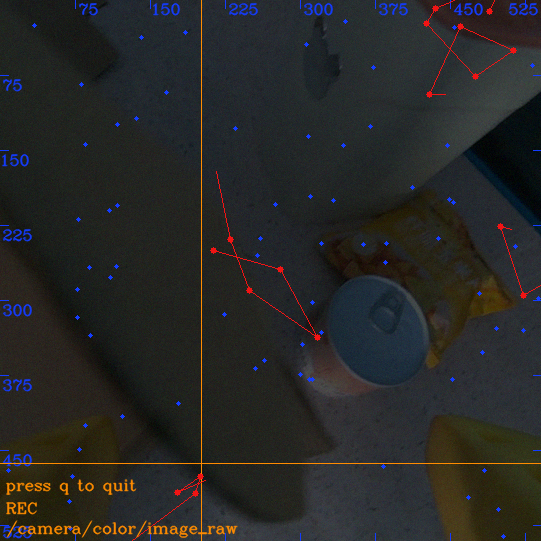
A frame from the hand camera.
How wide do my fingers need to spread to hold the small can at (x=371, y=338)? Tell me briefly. Looks like 0.088 meters.
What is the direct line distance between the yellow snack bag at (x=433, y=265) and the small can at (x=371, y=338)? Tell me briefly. It's about 0.112 meters.
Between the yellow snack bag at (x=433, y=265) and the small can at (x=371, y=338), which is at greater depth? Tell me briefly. The farther one is the yellow snack bag.
